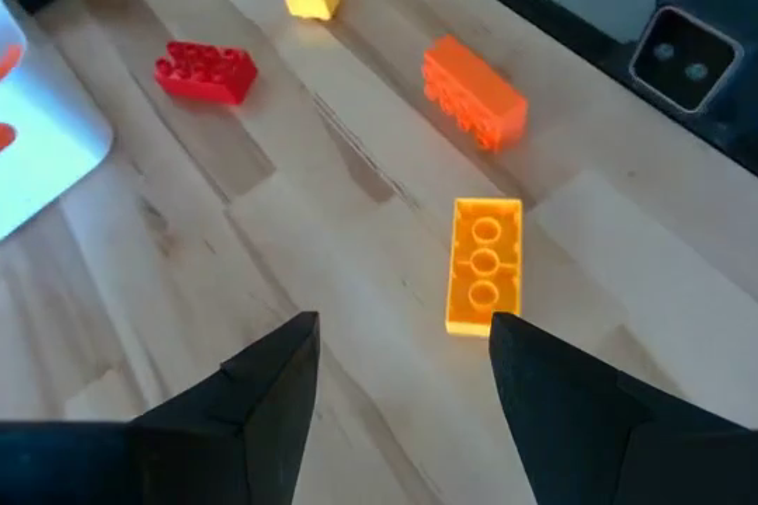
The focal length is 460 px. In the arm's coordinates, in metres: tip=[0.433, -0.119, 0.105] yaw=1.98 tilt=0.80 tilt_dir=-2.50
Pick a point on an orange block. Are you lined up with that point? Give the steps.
Orange block: pixel (484, 267)
Going straight down, the gripper lands at: (451, 397)
Gap right in the picture ≈ 0.021 m
Gap up in the picture ≈ 0.056 m
Picture right, in the arm's axes = (cos(yaw), sin(yaw)) = (cos(1.98), sin(1.98)) = (-0.398, 0.917)
Picture up, in the arm's axes = (-sin(yaw), cos(yaw)) = (-0.917, -0.398)
Move = gap right · picture right + gap up · picture up = 0.021 · (-0.398, 0.917) + 0.056 · (-0.917, -0.398) = (-0.060, -0.003) m
New position = tip + move = (0.433, -0.119) + (-0.060, -0.003) = (0.373, -0.122) m
Length of the move = √((-0.060)² + (-0.003)²) = 0.060 m
Lined up (within 0.02 m)? 0.060 ≥ 0.02, so no
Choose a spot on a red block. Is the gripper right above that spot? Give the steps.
Red block: pixel (209, 72)
Going straight down, the gripper lands at: (451, 397)
Gap right in the picture ≈ -0.143 m
Gap up in the picture ≈ 0.210 m
Picture right, in the arm's axes = (cos(yaw), sin(yaw)) = (cos(1.98), sin(1.98)) = (-0.398, 0.917)
Picture up, in the arm's axes = (-sin(yaw), cos(yaw)) = (-0.917, -0.398)
Move = gap right · picture right + gap up · picture up = -0.143 · (-0.398, 0.917) + 0.210 · (-0.917, -0.398) = (-0.136, -0.215) m
New position = tip + move = (0.433, -0.119) + (-0.136, -0.215) = (0.297, -0.334) m
Length of the move = √((-0.136)² + (-0.215)²) = 0.254 m
Lined up (within 0.02 m)? 0.254 ≥ 0.02, so no
